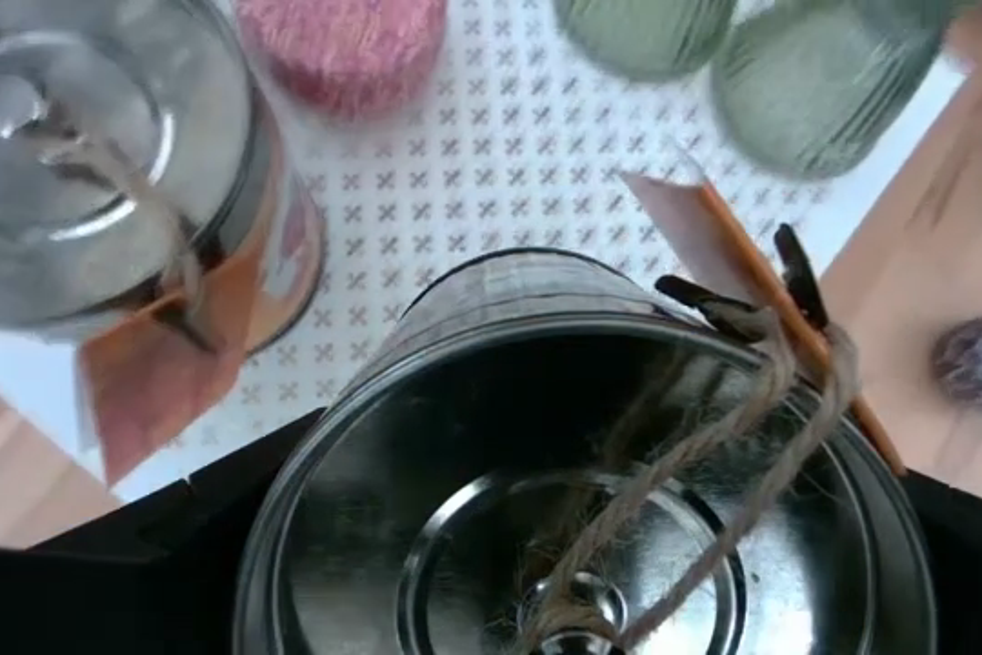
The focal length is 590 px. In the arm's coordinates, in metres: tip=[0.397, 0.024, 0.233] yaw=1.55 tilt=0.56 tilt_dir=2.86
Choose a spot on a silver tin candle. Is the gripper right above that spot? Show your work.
Silver tin candle: pixel (577, 453)
Going straight down, the gripper lands at: (543, 436)
Offset right in the image ~ -0.004 m
Offset up in the image ~ -0.003 m
Image right, in the arm's axes = (cos(yaw), sin(yaw)) = (cos(1.55), sin(1.55)) = (0.021, 1.000)
Image up, in the arm's axes = (-sin(yaw), cos(yaw)) = (-1.000, 0.021)
Move = offset right * image right + offset up * image up = -0.004 * (0.021, 1.000) + (-0.003) * (-1.000, 0.021) = (0.003, -0.004) m
New position = tip + move = (0.397, 0.024) + (0.003, -0.004) = (0.400, 0.020) m
Length of the move = sqrt(0.003**2 + (-0.004)**2) = 0.005 m
Lined up (within 0.02 m)? 0.005 < 0.02, so yes
